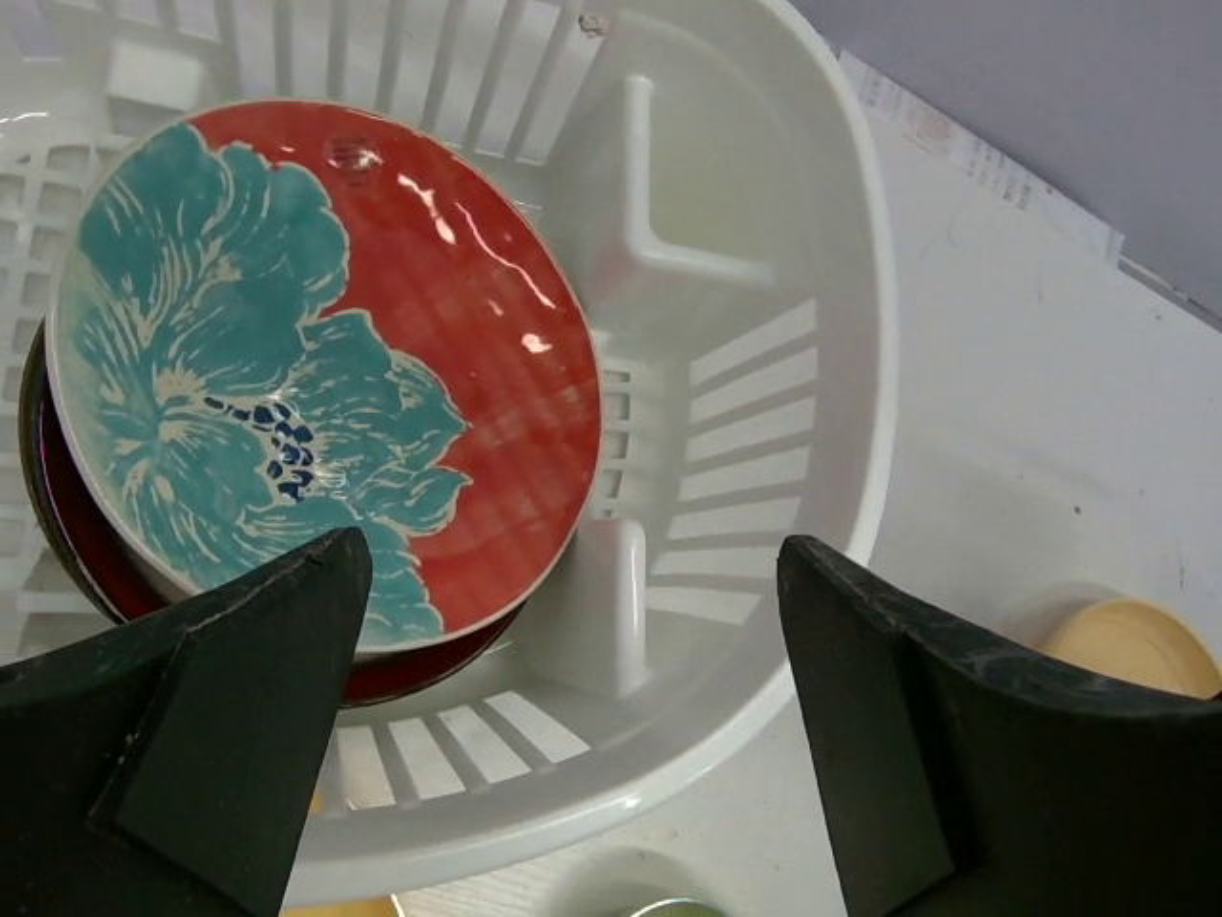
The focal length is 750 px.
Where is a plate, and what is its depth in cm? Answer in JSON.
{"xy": [312, 333], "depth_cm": 28.4}
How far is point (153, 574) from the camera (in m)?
0.26
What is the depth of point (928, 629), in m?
0.09
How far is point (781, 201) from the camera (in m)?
0.33
